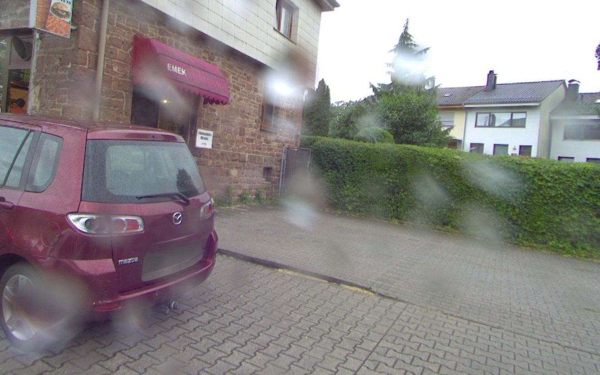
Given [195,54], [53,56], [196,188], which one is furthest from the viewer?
[195,54]

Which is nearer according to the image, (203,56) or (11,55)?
(11,55)

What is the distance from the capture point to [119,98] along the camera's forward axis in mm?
7948

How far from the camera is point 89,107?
24.1ft

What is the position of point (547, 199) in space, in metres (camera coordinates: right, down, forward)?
(5.88, 0.27, 11.30)

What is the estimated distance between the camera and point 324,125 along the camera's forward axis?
3965cm

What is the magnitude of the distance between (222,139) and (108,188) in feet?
27.8

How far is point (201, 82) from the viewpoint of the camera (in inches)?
353

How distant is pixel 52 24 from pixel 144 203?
17.3 ft

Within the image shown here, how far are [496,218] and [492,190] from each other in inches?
26.8

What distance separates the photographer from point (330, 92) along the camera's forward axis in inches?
1567

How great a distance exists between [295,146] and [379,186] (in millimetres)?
3656

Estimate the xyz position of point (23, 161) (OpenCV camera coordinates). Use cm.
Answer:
(-204, -18, 315)

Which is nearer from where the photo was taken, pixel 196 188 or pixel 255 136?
pixel 196 188

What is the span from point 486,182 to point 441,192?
3.57 feet

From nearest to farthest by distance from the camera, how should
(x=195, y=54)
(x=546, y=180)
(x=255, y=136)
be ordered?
1. (x=195, y=54)
2. (x=546, y=180)
3. (x=255, y=136)

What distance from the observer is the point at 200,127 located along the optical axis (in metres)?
10.3

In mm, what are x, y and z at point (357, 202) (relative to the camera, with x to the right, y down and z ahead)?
(1598, 410, 13009)

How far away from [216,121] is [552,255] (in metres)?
8.22

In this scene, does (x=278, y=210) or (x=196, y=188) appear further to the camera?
(x=278, y=210)

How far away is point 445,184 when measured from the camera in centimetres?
1210

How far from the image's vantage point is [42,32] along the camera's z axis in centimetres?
679

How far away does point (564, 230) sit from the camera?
11105 millimetres
